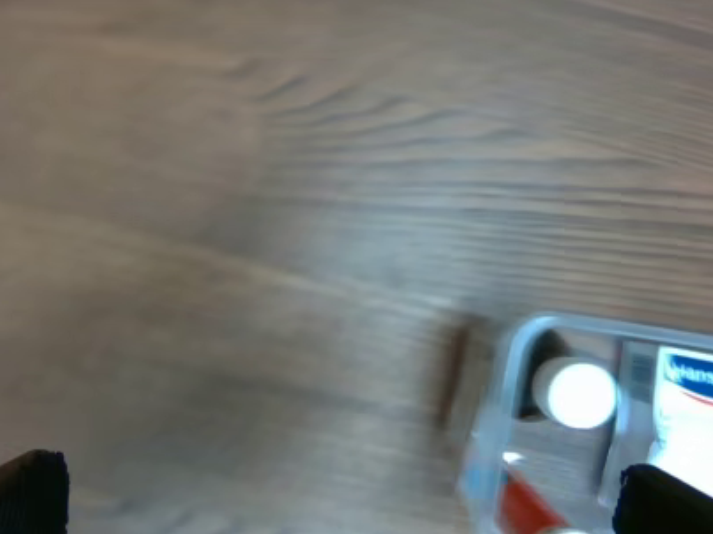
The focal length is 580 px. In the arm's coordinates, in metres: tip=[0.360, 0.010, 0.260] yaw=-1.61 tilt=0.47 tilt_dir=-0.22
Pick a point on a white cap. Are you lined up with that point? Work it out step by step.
White cap: at (575, 386)
Where the gripper would land: (299, 337)
Gap right in the image ≈ 0.120 m
Gap up in the image ≈ -0.010 m
Image right, in the arm's axes = (cos(yaw), sin(yaw)) = (cos(-1.61), sin(-1.61)) = (-0.039, -0.999)
Image up, in the arm's axes = (-sin(yaw), cos(yaw)) = (0.999, -0.039)
Move = gap right × image right + gap up × image up = 0.120 × (-0.039, -0.999) + (-0.010) × (0.999, -0.039) = (-0.015, -0.119) m
Goal = tip + move = (0.360, 0.010) + (-0.015, -0.119) = (0.345, -0.109) m
Length of the move = √((-0.015)² + (-0.119)²) = 0.120 m
Lined up (within 0.02 m)? 0.120 ≥ 0.02, so no
